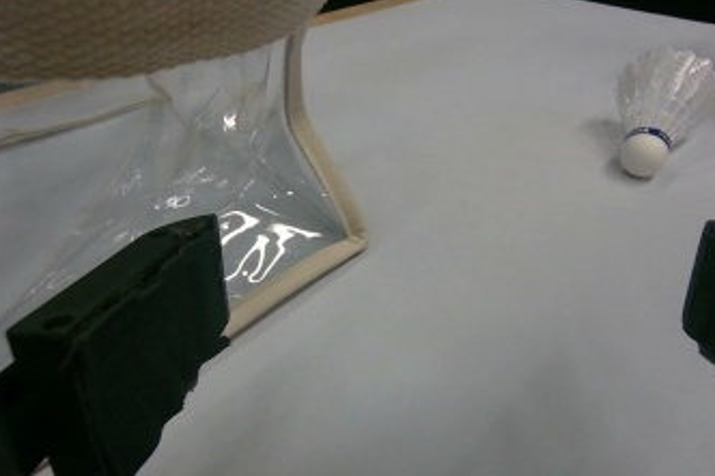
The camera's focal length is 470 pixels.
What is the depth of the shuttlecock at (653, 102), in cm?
29.4
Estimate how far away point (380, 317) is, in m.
0.193
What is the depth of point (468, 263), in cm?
22.0
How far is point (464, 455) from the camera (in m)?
0.150
